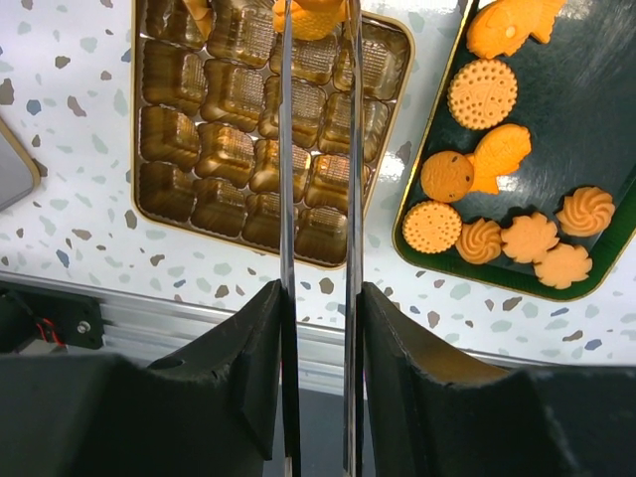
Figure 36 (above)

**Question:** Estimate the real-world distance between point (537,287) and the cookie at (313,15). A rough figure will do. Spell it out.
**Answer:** Twenty-eight centimetres

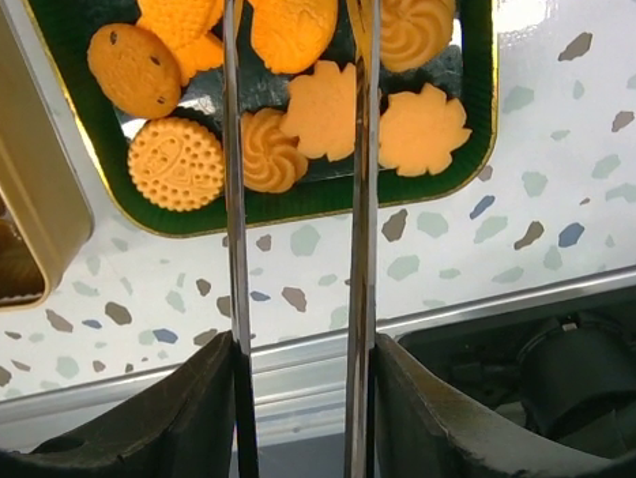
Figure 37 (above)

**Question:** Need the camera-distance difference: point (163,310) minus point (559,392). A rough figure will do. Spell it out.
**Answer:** Five centimetres

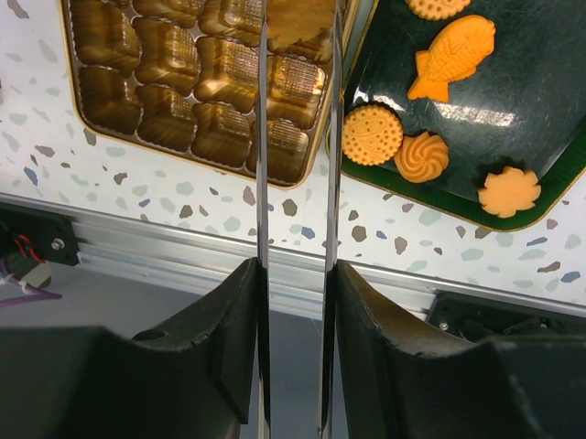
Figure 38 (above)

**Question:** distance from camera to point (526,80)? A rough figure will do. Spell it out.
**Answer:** Twenty-five centimetres

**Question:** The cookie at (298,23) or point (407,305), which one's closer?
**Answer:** The cookie at (298,23)

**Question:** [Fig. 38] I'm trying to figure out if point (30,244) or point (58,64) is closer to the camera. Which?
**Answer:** Point (58,64)

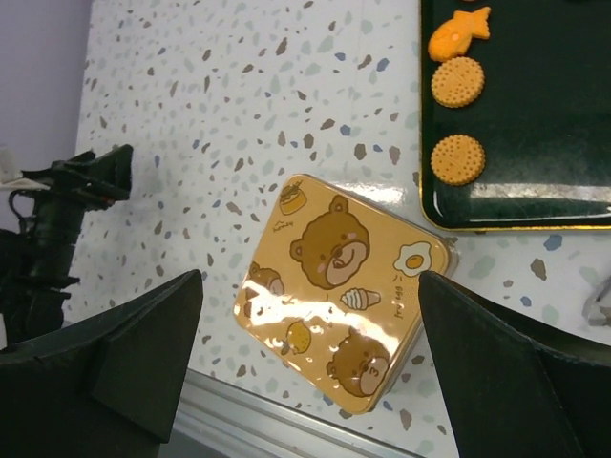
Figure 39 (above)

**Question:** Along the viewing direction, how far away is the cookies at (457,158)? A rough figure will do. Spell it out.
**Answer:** Thirty-five centimetres

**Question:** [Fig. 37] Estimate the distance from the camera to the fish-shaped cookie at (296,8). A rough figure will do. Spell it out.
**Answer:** Twenty-two centimetres

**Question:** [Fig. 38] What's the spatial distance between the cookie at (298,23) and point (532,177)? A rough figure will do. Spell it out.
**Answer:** Twenty centimetres

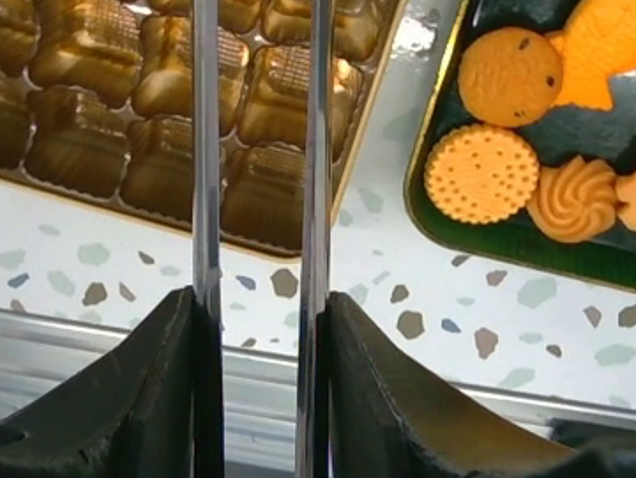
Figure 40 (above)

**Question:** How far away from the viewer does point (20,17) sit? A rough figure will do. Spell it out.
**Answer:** Twenty-nine centimetres

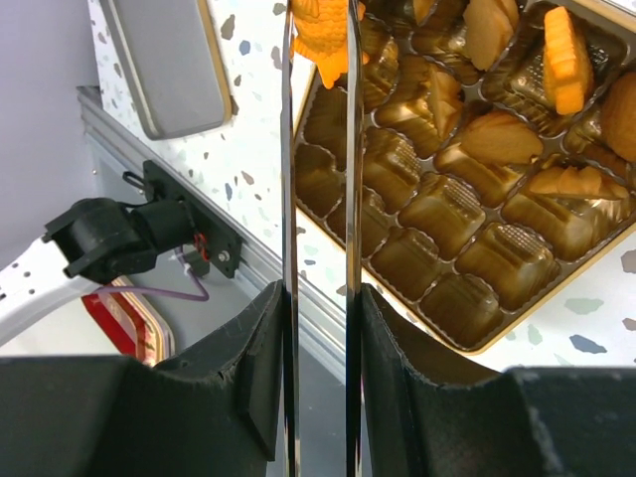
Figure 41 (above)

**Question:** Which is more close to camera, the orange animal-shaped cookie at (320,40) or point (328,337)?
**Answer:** The orange animal-shaped cookie at (320,40)

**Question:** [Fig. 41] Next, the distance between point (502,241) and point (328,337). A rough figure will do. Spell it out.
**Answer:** Twenty-three centimetres

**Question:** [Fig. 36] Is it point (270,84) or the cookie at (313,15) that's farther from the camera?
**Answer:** Point (270,84)

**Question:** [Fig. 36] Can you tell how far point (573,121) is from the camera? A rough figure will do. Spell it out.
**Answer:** Twenty-nine centimetres

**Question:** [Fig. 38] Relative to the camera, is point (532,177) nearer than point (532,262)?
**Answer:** Yes

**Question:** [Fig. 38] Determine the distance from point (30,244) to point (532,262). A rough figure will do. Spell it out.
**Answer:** Fifty-five centimetres

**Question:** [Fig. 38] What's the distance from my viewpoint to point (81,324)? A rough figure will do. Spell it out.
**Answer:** Fifty-two centimetres

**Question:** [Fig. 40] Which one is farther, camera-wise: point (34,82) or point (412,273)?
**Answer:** Point (412,273)

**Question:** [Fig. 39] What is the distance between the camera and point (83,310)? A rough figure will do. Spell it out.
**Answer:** Sixty-eight centimetres

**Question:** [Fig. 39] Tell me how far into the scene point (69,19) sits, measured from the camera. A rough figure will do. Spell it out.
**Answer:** Seventy-four centimetres

